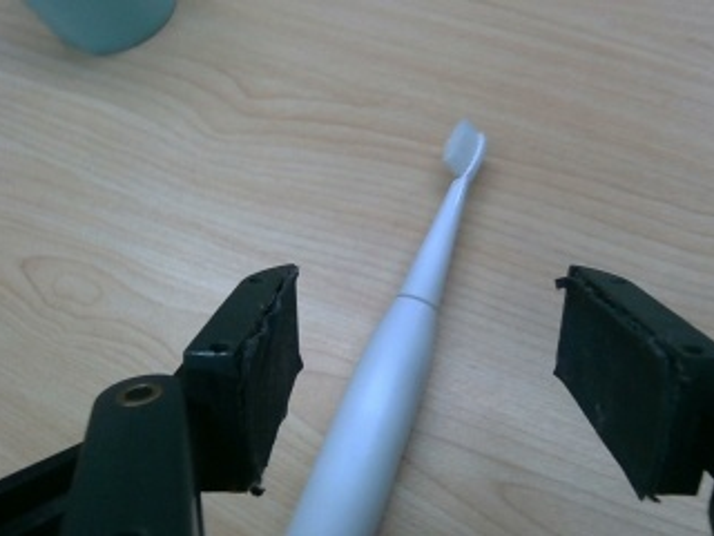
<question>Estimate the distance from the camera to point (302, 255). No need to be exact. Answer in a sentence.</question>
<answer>Relative to the camera, point (302, 255) sits at a depth of 20 centimeters.</answer>
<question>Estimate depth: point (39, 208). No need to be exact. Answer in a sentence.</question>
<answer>As far as I can tell, point (39, 208) is 23 centimeters from the camera.</answer>
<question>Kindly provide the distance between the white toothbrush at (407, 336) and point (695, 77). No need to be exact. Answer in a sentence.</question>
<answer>The distance of the white toothbrush at (407, 336) from point (695, 77) is about 19 centimeters.</answer>
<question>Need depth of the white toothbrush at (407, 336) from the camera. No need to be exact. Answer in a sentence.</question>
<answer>The depth of the white toothbrush at (407, 336) is 16 centimeters.</answer>
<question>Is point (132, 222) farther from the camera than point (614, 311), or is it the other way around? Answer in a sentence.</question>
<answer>In this photo, of point (132, 222) and point (614, 311), the more distant one is point (132, 222).</answer>
